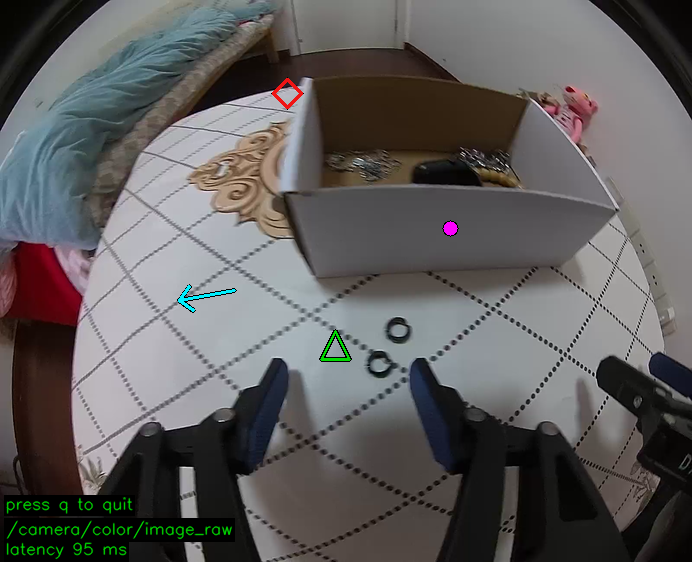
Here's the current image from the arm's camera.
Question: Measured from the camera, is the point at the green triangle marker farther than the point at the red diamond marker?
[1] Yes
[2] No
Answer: [2]

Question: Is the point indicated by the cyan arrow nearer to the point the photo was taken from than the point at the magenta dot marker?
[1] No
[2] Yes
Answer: [1]

